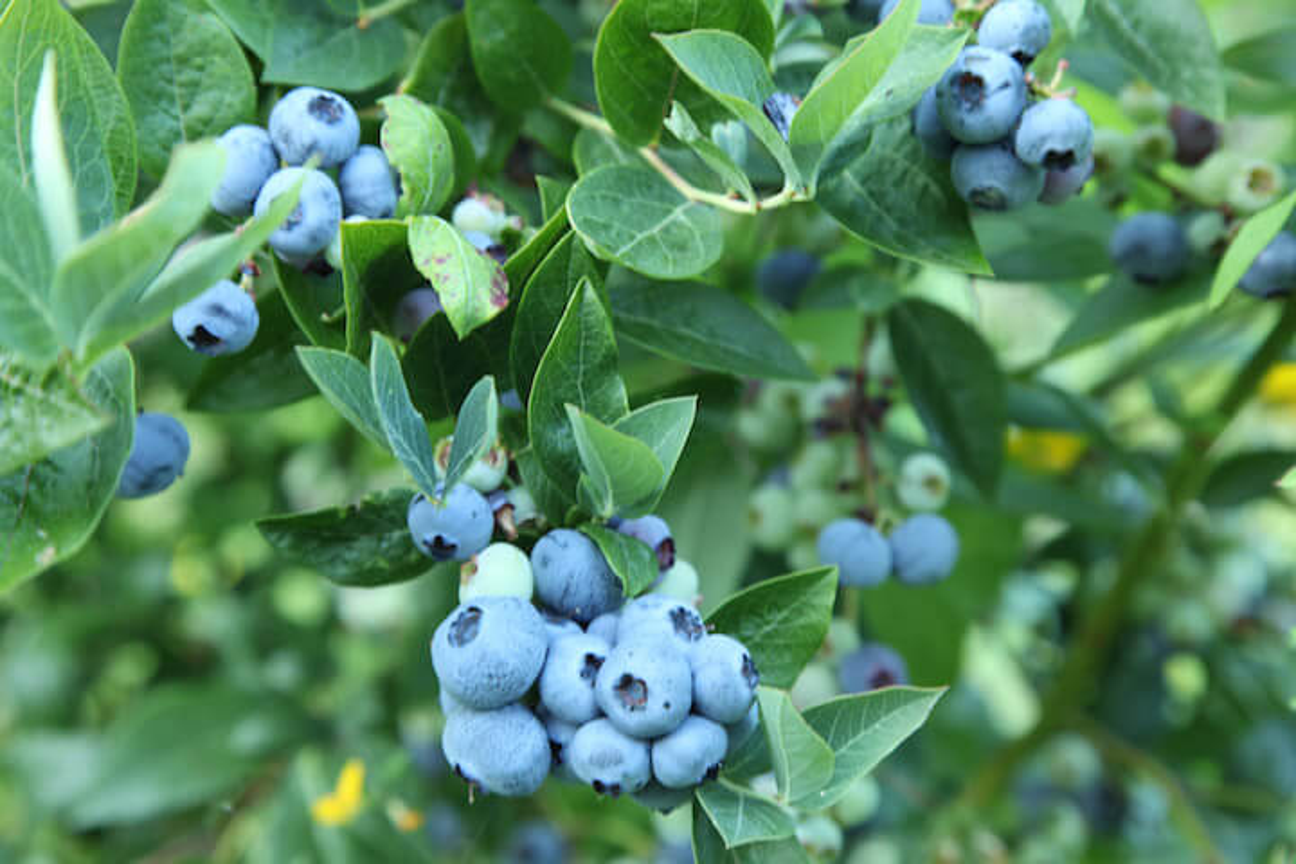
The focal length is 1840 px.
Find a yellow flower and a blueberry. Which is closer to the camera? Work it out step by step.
Yellow flower: at (1044, 449), depth ~ 45.0 cm
Blueberry: at (490, 652), depth ~ 25.2 cm
Compare the depths: 25.2 < 45.0
Closer to the camera: blueberry
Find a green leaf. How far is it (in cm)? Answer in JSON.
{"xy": [184, 751], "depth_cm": 41.2}
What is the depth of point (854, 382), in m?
0.358
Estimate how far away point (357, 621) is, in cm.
49.6
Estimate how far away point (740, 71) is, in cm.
26.7
